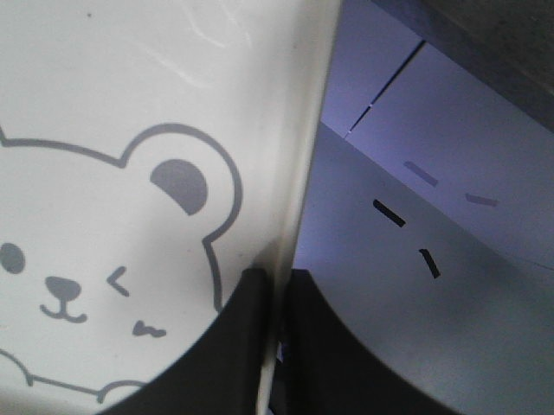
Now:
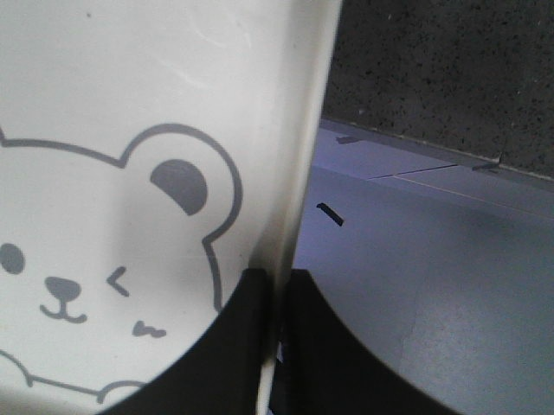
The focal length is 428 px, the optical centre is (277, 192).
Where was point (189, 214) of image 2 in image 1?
moved
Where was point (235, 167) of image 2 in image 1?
moved
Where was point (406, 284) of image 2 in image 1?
[480, 355]
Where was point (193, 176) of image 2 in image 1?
moved
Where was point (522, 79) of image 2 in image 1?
out of view
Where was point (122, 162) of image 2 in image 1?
moved
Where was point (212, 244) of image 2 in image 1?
moved
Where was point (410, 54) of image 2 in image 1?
out of view
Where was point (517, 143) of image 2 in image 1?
out of view
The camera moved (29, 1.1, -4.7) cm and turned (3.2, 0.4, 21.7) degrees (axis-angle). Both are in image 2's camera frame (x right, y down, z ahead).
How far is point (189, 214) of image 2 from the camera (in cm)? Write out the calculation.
Match in image 1: it moved, so can't triangulate
Estimated depth ~ 13.0 cm
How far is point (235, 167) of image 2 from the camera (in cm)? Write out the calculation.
Match in image 1: it moved, so can't triangulate
Estimated depth ~ 12.5 cm
